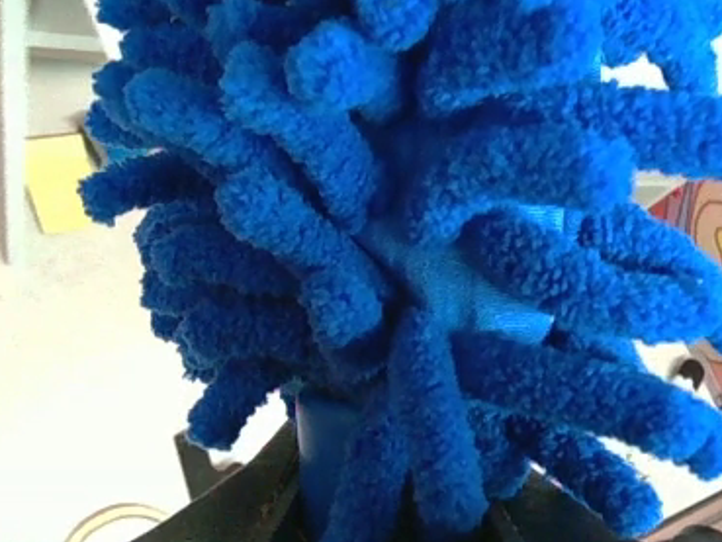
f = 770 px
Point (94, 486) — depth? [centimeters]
52.4 cm

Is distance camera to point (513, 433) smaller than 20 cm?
Yes

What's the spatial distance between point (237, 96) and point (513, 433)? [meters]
0.053 m

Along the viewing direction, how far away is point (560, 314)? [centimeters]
8.5 cm

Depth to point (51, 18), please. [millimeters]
367 mm

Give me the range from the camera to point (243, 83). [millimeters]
83 mm

